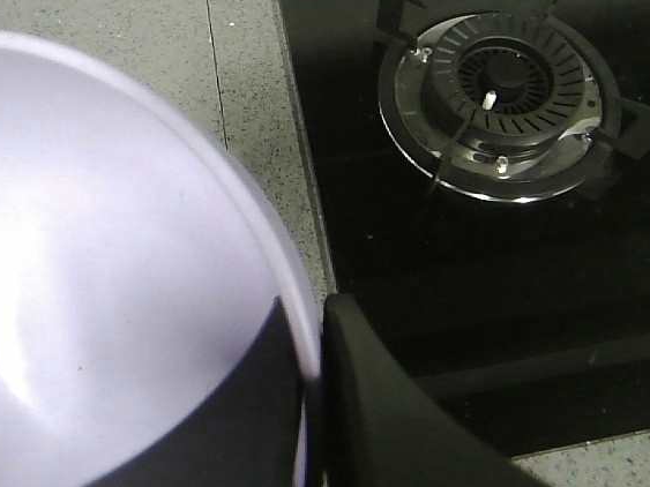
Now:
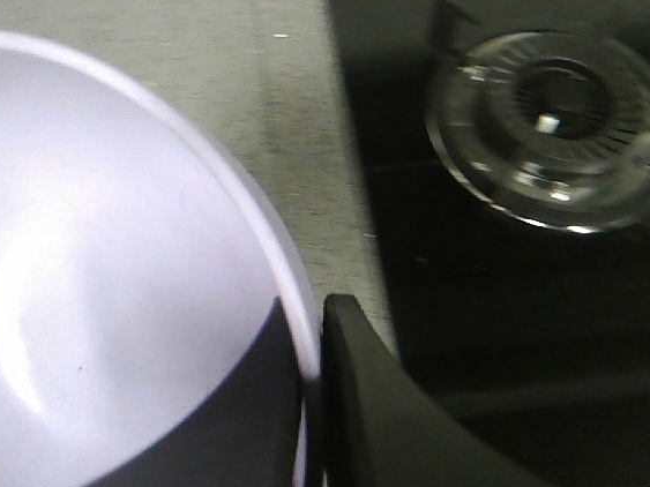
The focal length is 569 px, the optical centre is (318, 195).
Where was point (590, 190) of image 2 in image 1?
[532, 163]
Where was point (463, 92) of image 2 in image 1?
[410, 74]
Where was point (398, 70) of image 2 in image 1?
[348, 55]
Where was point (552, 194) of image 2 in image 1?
[495, 168]
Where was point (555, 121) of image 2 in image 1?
[499, 98]
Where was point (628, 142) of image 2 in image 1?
[567, 115]
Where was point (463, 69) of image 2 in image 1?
[410, 52]
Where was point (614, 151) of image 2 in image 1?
[554, 124]
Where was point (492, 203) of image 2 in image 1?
[438, 179]
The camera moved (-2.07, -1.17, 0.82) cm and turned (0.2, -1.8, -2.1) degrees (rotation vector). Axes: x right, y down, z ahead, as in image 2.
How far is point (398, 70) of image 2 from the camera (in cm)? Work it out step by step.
In image 1: (348, 55)
Lens distortion: small
Without the rotation = (348, 55) rotated by (-0.2, 1.8, 2.1) degrees = (371, 58)
Shift in x = 371 - 398 = -27 px
Pixels from centre = 371 - 318 = 53 px
Depth = (focal length * move right - pixels from centre * move ahead) / shift = (569 * (-2.07) - 53 * 0.82) / (-27) = (-1177.83 - 43.46) / (-27) = -1221.29 / (-27) = 45.2 cm
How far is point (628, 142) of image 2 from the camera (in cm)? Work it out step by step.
In image 1: (567, 115)
Lens distortion: small
Without the rotation = (567, 115) rotated by (-0.2, 1.8, 2.1) degrees = (591, 126)
Shift in x = 591 - 628 = -37 px
Pixels from centre = 591 - 318 = 273 px
Depth = (focal length * move right - pixels from centre * move ahead) / shift = (569 * (-2.07) - 273 * 0.82) / (-37) = (-1177.83 - 223.86) / (-37) = -1401.69 / (-37) = 37.9 cm
